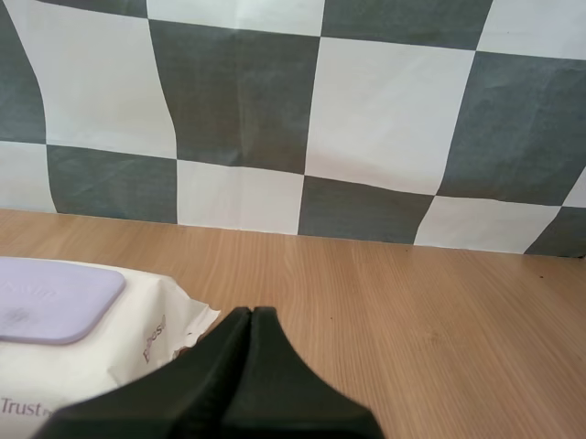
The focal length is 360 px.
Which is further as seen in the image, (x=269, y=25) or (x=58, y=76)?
(x=58, y=76)

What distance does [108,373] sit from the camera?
17.8cm

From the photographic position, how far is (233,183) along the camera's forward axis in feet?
1.40

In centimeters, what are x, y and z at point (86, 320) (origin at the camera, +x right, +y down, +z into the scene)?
(-11.7, 5.5, 19.7)

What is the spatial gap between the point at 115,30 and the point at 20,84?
14.3 cm

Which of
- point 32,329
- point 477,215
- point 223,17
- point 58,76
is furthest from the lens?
point 477,215

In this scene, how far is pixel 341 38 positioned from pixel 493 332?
310 millimetres

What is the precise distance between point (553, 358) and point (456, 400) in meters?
0.12

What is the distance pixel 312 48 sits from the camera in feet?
1.07

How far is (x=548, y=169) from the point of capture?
393 millimetres

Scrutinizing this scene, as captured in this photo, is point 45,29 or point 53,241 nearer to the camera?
point 45,29

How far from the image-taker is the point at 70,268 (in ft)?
0.77

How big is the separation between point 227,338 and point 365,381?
8.59 inches

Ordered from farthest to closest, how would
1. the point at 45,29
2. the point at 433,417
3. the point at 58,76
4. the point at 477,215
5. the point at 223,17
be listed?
the point at 477,215, the point at 58,76, the point at 45,29, the point at 223,17, the point at 433,417

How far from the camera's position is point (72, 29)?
0.33m

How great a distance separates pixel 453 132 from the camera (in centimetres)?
37.4

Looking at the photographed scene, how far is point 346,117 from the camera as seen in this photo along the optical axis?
0.37 m

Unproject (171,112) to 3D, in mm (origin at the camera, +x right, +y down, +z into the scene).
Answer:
(-132, -119, 377)

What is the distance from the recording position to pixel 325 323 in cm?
32.3

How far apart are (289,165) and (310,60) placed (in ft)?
0.39

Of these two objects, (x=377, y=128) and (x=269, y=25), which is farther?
(x=377, y=128)

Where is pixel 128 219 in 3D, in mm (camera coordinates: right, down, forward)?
(-211, -5, 447)

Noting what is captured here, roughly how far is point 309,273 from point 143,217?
0.736 ft
